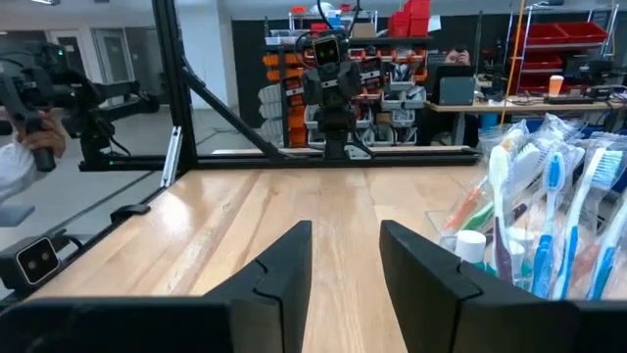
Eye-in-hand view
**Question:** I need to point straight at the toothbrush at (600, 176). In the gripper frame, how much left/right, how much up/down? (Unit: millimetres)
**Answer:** It's 201 millimetres right and 24 millimetres down.

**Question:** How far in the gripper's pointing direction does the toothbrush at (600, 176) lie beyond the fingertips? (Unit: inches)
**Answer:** The toothbrush at (600, 176) is 4.8 inches ahead.

